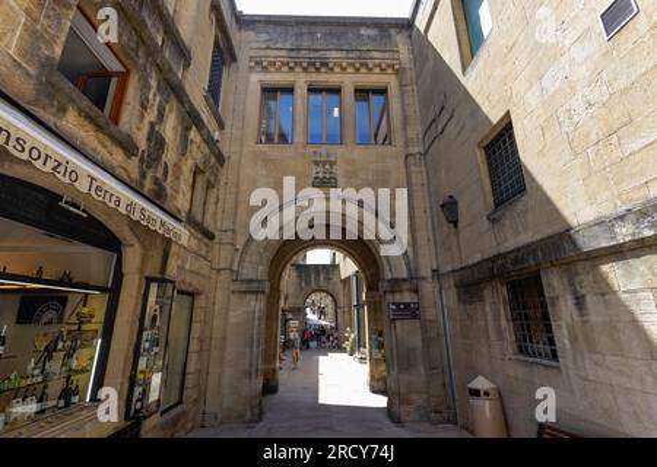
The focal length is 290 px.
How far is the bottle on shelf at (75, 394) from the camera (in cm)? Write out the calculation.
Edge pixels: (76, 382), (74, 404)
Real span ≈ 30.0 cm
Span in the image = √((76 - 74)² + (404 - 382)²) = 22 px
Distance from the camera = focal length × real span / span in the image = 290 × 30.0 / 22 = 395.5 cm
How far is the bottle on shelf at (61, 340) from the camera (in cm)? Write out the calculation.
Edge pixels: (62, 328), (59, 350)
Real span ≈ 29.7 cm
Span in the image = √((62 - 59)² + (350 - 328)²) = 22 px
Distance from the camera = focal length × real span / span in the image = 290 × 29.7 / 22 = 391.5 cm
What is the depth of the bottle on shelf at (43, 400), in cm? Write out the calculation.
Edge pixels: (44, 383), (40, 413)
Real span ≈ 37.4 cm
Span in the image = √((44 - 40)² + (413 - 383)²) = 30 px
Distance from the camera = focal length × real span / span in the image = 290 × 37.4 / 30 = 361.5 cm
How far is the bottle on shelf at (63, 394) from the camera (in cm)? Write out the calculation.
Edge pixels: (66, 381), (64, 408)
Real span ≈ 34.4 cm
Span in the image = √((66 - 64)² + (408 - 381)²) = 27 px
Distance from the camera = focal length × real span / span in the image = 290 × 34.4 / 27 = 369.5 cm
